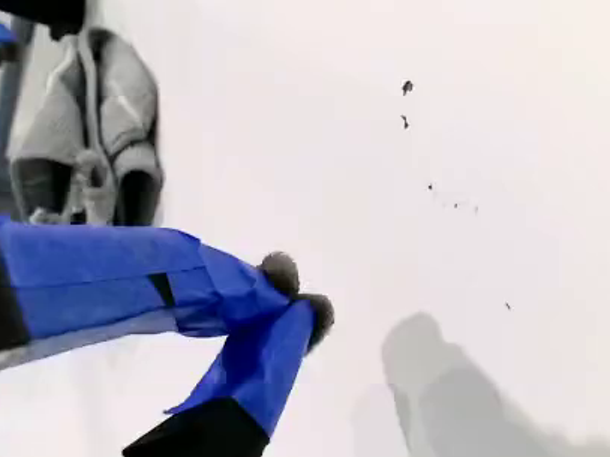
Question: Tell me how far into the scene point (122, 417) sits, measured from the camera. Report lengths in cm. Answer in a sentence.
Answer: In this image, the depth of point (122, 417) is roughly 33.0 centimetres.

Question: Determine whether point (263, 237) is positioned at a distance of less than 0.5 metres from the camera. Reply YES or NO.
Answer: YES

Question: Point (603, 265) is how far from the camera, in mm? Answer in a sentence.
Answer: The distance between the lens and point (603, 265) is 109 millimetres.

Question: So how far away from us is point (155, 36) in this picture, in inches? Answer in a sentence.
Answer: Point (155, 36) has a depth from the camera of 15.1 inches.

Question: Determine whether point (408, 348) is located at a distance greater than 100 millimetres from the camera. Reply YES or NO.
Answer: YES

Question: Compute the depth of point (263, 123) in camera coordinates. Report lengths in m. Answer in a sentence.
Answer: The distance between the lens and point (263, 123) is 0.235 metres.

